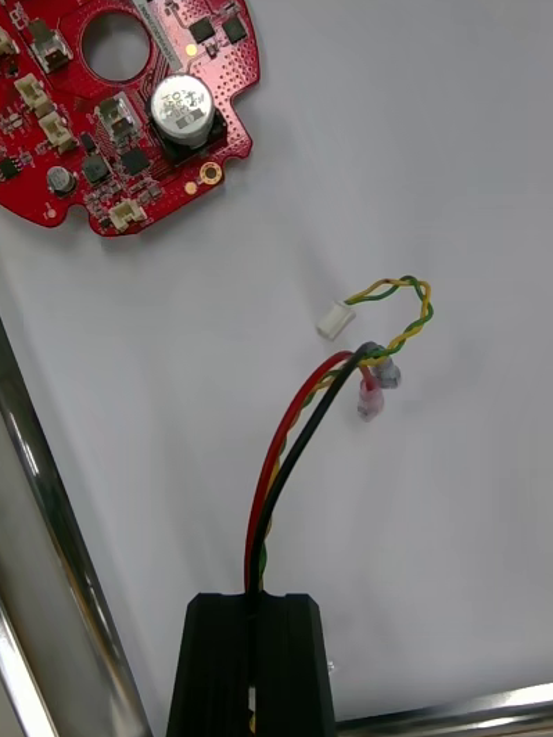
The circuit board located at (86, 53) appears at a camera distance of 0.14 m.
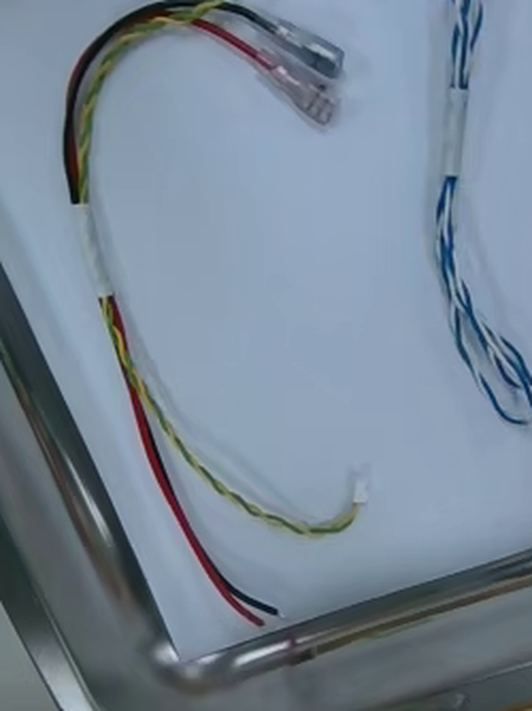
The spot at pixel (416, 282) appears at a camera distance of 0.21 m.
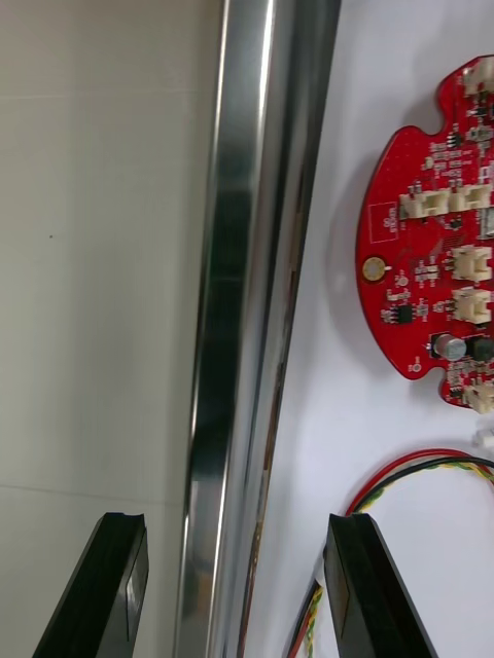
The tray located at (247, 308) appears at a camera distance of 0.09 m.
